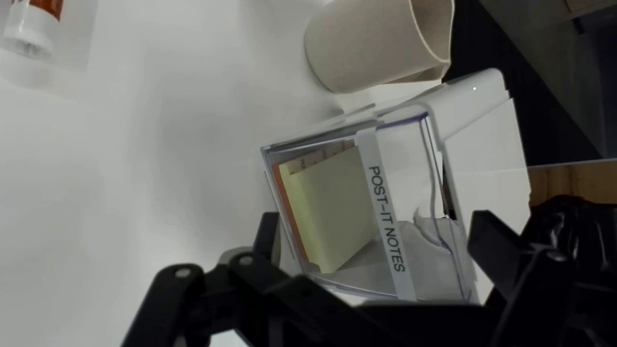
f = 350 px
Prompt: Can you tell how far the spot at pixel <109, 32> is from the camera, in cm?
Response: About 19.5 cm.

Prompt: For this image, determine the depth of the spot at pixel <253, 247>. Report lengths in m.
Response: About 0.126 m.

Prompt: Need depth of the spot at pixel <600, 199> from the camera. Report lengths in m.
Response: About 1.445 m.

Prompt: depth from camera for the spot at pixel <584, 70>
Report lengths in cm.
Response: About 447.3 cm.

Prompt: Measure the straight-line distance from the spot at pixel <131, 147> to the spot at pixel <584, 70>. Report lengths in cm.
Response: About 571.7 cm.

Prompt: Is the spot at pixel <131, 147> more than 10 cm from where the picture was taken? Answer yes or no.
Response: Yes.

